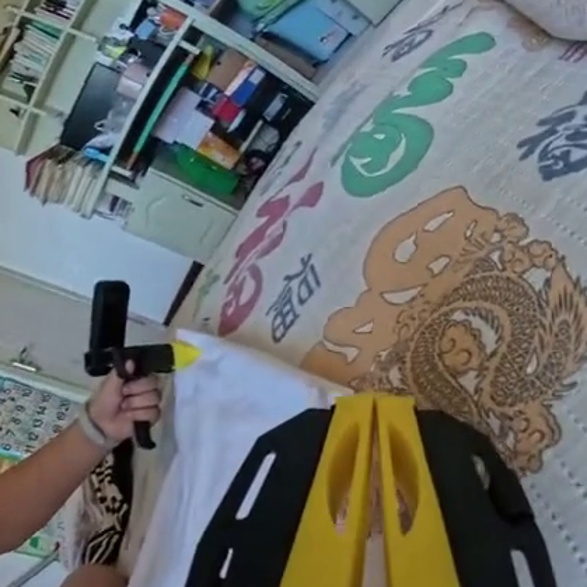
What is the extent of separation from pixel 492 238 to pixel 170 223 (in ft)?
6.675

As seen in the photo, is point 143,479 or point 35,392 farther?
point 35,392

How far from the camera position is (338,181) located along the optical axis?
32.5 cm

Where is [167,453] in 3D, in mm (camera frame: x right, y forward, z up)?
(-156, 435, -179)

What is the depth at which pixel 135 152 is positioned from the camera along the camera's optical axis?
1903 mm

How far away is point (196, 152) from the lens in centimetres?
208.5

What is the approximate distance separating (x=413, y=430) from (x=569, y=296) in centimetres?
8.3

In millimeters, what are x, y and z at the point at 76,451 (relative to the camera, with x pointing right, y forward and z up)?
(-277, 431, -174)

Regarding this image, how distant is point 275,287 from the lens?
0.347 m

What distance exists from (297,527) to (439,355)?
0.376 ft

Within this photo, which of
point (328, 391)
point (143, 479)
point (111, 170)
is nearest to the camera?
point (328, 391)

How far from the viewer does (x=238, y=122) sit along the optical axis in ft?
6.849

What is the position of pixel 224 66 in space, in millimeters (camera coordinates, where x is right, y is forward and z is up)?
(-331, 1678, 1019)

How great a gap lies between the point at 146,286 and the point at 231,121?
1.311 meters

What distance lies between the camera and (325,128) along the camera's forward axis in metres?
0.465

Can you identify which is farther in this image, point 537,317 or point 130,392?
point 130,392

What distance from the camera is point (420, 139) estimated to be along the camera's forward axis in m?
0.261

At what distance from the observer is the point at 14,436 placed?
1.629 m

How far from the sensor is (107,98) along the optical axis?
1865 mm

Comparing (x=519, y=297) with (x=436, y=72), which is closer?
(x=519, y=297)

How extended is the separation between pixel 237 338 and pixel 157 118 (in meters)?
1.864

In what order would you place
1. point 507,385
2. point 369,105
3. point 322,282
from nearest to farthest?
point 507,385
point 322,282
point 369,105

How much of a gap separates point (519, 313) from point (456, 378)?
3.7 centimetres
